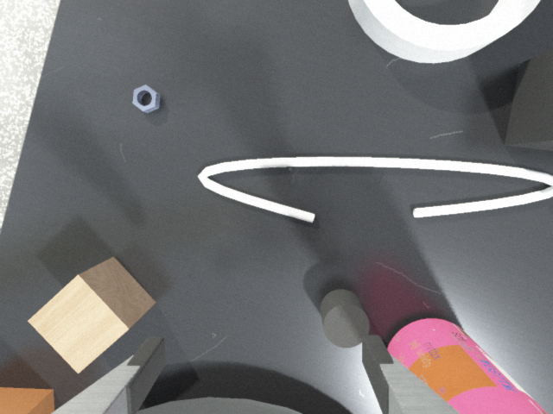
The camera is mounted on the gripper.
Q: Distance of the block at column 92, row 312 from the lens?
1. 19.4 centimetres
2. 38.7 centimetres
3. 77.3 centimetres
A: 1.
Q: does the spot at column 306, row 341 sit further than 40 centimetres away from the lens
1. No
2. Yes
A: 1.
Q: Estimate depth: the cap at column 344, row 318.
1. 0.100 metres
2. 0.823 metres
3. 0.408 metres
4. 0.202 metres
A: 4.
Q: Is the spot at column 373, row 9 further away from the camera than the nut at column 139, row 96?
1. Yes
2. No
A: 2.
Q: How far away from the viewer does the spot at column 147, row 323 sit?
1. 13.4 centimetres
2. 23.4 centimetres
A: 2.
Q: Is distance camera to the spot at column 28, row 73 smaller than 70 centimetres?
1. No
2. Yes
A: 1.
